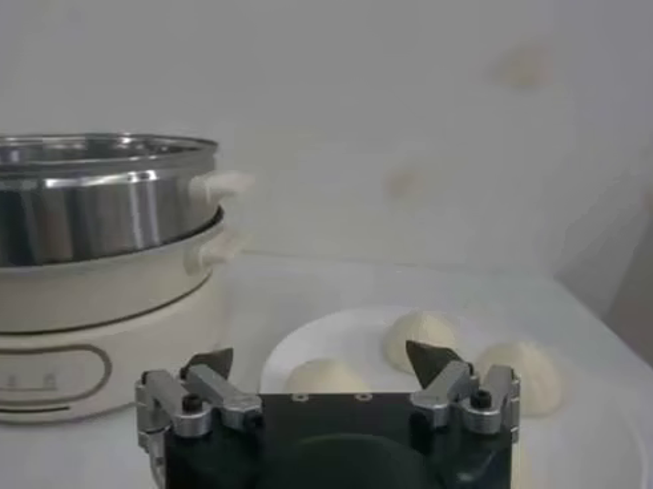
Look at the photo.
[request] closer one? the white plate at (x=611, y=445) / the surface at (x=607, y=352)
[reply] the white plate at (x=611, y=445)
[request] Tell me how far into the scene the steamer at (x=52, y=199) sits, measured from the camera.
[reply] 30.1 cm
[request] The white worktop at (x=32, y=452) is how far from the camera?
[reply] 33.2 cm
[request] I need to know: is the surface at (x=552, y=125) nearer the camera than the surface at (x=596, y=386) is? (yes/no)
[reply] no
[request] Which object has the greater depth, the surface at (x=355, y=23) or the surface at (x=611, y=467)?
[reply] the surface at (x=355, y=23)
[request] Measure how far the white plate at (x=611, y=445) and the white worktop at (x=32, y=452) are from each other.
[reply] 46.1 cm
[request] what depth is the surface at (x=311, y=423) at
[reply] 14.8 cm
